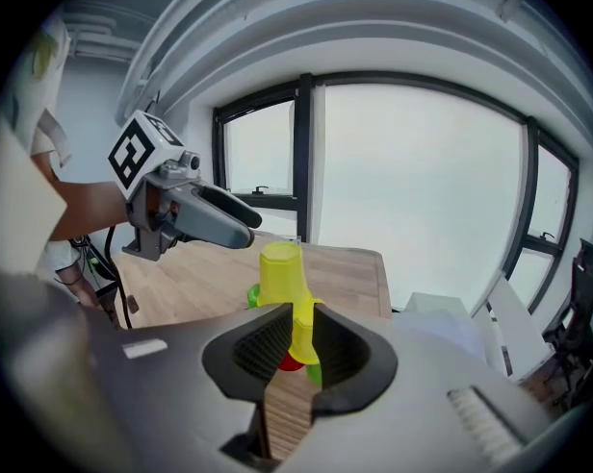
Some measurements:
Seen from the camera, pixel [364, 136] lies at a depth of 73 centimeters.
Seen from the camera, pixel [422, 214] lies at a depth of 73 centimeters.
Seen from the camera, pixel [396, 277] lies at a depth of 93 centimeters.
